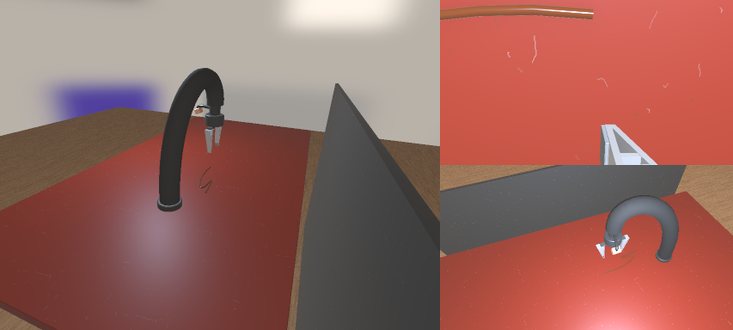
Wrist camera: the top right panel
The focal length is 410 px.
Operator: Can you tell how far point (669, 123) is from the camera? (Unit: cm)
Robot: About 29.8 cm
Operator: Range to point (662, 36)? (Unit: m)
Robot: About 0.275 m
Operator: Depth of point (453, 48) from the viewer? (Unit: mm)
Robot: About 269 mm
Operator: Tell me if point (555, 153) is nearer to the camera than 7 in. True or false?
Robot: False
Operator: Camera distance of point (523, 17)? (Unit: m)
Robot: About 0.265 m
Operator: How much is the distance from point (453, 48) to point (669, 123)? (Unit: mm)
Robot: About 161 mm
